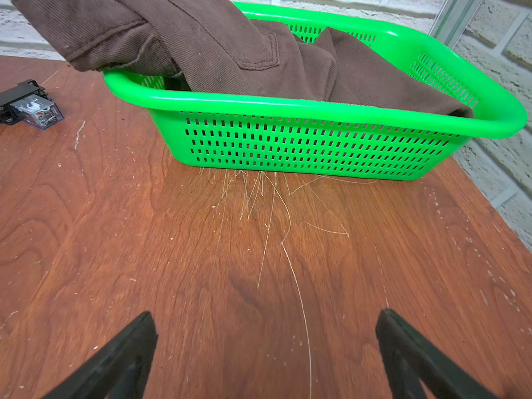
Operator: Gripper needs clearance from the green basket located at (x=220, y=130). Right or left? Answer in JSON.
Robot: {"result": "right"}
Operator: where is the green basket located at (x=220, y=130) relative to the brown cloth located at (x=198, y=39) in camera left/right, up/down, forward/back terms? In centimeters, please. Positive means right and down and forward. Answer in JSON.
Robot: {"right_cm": 1.7, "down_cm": 7.0, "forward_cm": 1.1}
